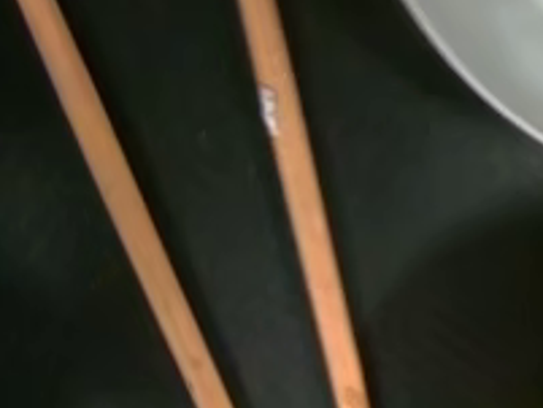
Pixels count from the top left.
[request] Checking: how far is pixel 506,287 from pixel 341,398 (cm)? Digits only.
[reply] 4.8
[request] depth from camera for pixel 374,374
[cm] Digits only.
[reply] 21.2
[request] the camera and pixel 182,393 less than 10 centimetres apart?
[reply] No.
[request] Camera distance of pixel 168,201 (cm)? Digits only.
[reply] 20.2
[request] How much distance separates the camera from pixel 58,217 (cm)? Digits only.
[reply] 20.3
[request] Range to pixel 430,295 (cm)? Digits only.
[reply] 20.7
